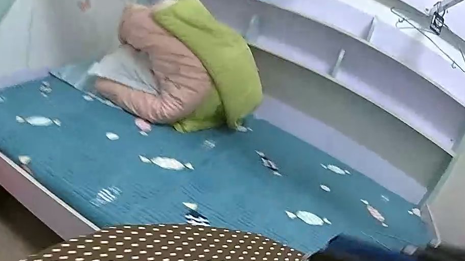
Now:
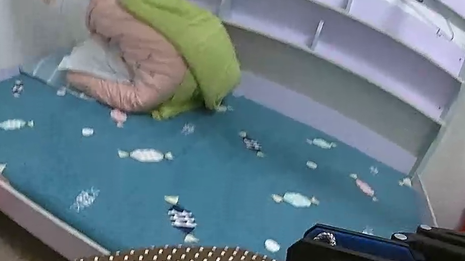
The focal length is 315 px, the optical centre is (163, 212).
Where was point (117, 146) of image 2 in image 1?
[139, 151]
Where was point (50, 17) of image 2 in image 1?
[83, 24]
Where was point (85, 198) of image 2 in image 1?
[106, 195]
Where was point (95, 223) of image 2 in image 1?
[114, 219]
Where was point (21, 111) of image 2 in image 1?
[48, 110]
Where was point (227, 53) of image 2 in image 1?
[251, 74]
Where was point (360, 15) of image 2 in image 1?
[380, 45]
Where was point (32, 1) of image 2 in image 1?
[68, 7]
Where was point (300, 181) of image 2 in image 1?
[313, 202]
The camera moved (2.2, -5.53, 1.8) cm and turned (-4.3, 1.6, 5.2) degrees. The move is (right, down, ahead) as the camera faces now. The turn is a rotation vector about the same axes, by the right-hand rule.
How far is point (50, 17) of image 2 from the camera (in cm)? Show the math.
In image 1: (83, 24)
Lens distortion: too large to triangulate
Depth ≈ 127.3 cm
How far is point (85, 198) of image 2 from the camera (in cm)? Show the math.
In image 1: (106, 195)
Lens distortion: small
With the camera's turn undone = (106, 195) rotated by (4.3, -1.6, -5.2) degrees = (94, 177)
Disparity in y = 177 − 198 = -21 px
Pixels from centre = 177 − 212 = -35 px
Depth = (focal length × move down − pixels from centre × move ahead) / disparity = (315 × (-5.53) − (-35) × 1.8) / (-21) = (-1741.95 − (-63)) / (-21) = -1678.95 / (-21) = 80.0 cm
